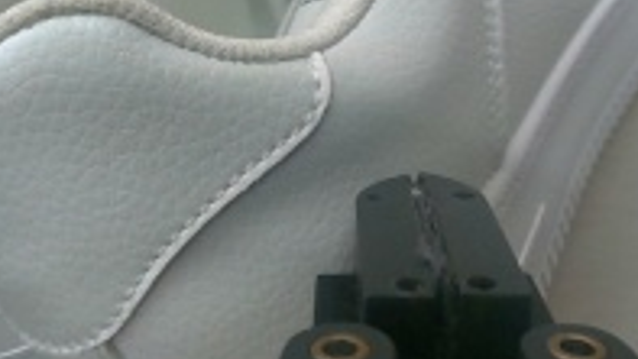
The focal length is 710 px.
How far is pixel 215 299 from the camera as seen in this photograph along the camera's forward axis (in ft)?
0.35

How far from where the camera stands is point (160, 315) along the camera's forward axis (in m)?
0.11

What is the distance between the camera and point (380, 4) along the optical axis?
12.5 centimetres

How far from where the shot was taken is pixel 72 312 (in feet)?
0.35

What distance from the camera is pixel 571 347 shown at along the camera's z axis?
7.0 centimetres

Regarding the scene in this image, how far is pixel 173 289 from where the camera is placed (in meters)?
0.10

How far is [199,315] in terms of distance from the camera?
107mm
